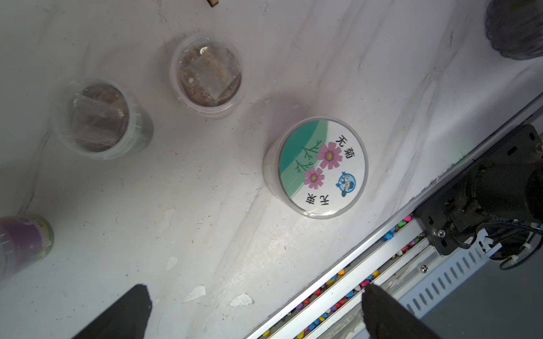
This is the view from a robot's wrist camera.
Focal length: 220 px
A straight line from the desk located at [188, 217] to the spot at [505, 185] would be 35.7 centimeters long.
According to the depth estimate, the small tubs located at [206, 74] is 20.0 centimeters from the camera.
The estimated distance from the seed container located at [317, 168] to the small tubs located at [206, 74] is 12.9 centimeters.
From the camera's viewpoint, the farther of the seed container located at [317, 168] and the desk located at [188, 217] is the desk.
